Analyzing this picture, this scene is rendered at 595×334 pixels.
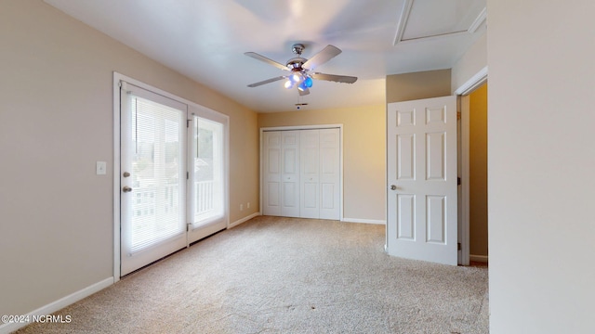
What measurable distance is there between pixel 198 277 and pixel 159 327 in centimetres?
74

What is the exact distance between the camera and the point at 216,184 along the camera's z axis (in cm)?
400

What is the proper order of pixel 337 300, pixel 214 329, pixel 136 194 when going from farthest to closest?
pixel 136 194, pixel 337 300, pixel 214 329

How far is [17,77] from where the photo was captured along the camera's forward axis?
1.65m

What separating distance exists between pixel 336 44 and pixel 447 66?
60.9 inches

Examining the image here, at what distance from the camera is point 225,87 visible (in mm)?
3682

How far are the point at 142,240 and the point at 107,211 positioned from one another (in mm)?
549

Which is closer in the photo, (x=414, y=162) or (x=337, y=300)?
(x=337, y=300)

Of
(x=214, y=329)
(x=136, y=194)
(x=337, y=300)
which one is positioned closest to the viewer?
(x=214, y=329)

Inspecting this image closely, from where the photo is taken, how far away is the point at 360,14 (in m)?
1.88

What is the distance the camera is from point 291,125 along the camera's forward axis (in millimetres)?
5215

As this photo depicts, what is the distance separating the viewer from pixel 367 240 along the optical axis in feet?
11.9

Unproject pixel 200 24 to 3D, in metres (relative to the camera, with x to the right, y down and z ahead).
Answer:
(-0.86, -1.26, 2.04)

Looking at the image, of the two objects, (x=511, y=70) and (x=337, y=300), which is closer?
(x=511, y=70)

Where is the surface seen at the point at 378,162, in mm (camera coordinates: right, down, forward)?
(1642, -84, 4668)

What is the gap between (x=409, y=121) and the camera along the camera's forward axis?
2.91 meters

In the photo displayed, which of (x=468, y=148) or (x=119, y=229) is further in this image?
(x=468, y=148)

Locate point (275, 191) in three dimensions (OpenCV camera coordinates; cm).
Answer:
(-51, 57, 539)

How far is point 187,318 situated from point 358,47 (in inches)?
114

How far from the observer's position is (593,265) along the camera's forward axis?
0.47 metres

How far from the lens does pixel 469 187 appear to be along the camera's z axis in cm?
278

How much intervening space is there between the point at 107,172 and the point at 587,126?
9.89 ft

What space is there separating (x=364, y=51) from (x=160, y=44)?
84.4 inches
